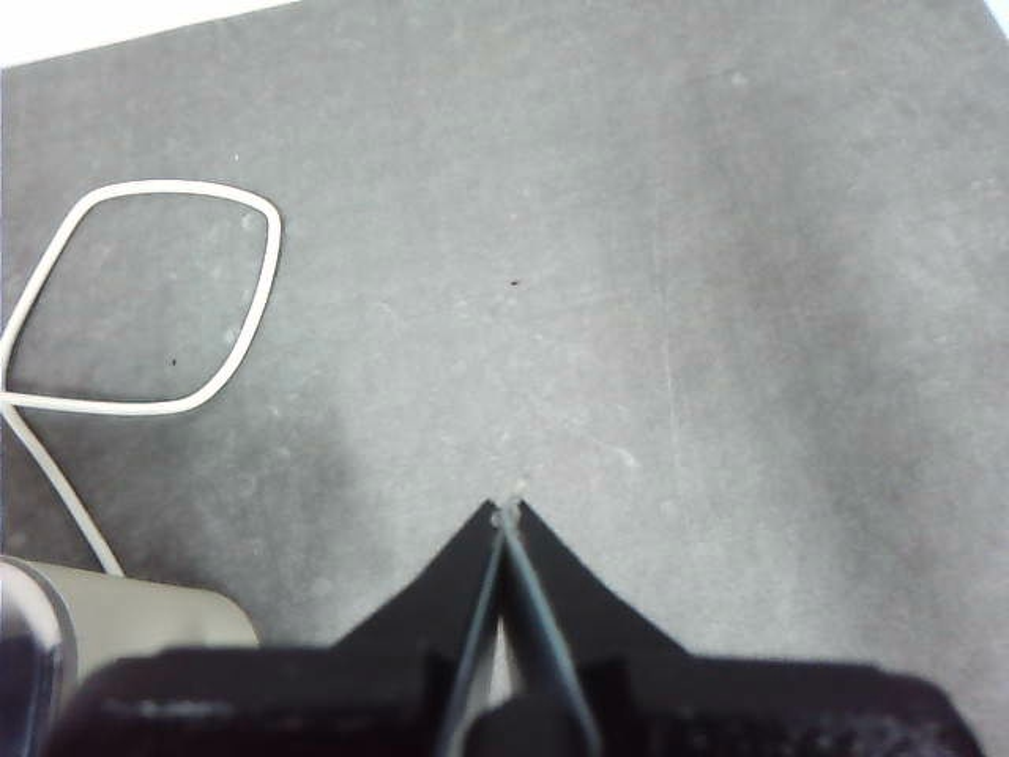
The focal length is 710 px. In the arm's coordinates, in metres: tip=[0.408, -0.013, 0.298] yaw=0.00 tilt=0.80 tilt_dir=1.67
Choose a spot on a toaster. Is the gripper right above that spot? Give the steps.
Toaster: pixel (109, 623)
Going straight down, the gripper lands at: (564, 631)
Error right in the picture ≈ -0.159 m
Error up in the picture ≈ -0.008 m
Picture right, in the arm's axes = (cos(yaw), sin(yaw)) = (cos(0.00), sin(0.00)) = (1.000, 0.000)
Picture up, in the arm's axes = (-sin(yaw), cos(yaw)) = (0.000, 1.000)
Move = error right * picture right + error up * picture up = -0.159 * (1.000, 0.000) + (-0.008) * (0.000, 1.000) = (-0.159, -0.008) m
Target = tip + move = (0.408, -0.013) + (-0.159, -0.008) = (0.249, -0.021) m
Distance to move = sqrt((-0.159)^2 + (-0.008)^2) = 0.159 m
Lined up (within 0.02 m)? 0.159 >= 0.02, so no
